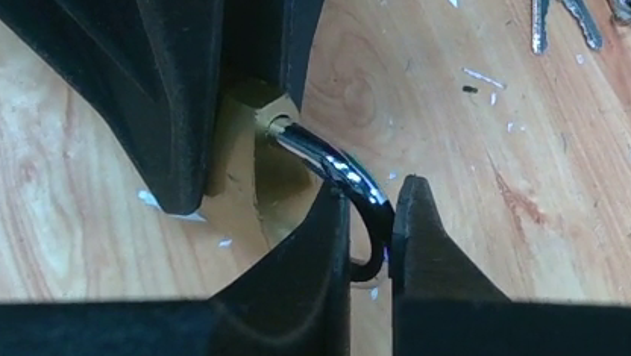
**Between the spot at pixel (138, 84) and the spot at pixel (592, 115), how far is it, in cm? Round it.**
About 16 centimeters.

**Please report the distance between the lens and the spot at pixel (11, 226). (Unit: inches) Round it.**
About 7 inches.

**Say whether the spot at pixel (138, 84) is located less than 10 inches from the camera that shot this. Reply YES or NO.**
YES.

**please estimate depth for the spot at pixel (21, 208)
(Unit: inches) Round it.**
About 7 inches.

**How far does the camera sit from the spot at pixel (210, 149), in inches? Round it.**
About 6 inches.

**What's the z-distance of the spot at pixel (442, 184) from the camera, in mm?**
About 204 millimeters.

